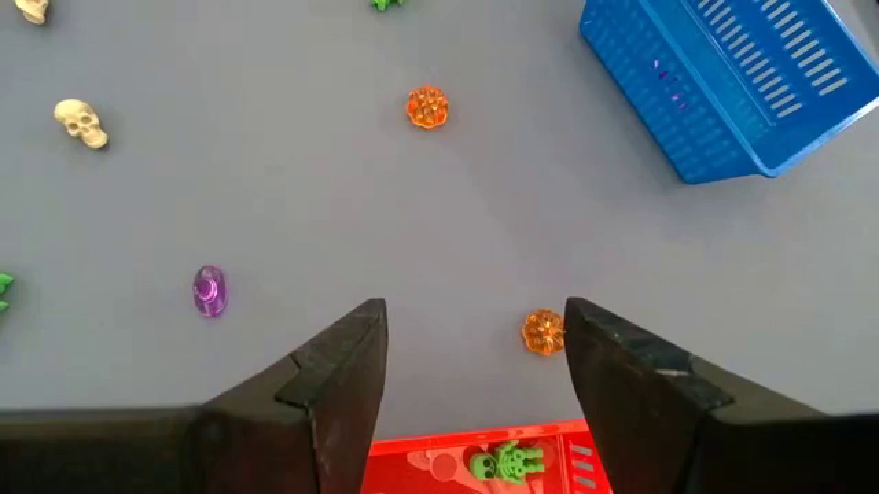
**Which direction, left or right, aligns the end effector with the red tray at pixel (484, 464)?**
Right

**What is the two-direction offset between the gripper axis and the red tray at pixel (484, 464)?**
Right 1.1 centimeters, then down 11.3 centimeters

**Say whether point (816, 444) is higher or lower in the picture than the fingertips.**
Lower

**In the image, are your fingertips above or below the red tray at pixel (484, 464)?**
Above

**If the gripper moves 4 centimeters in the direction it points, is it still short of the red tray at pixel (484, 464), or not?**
Yes

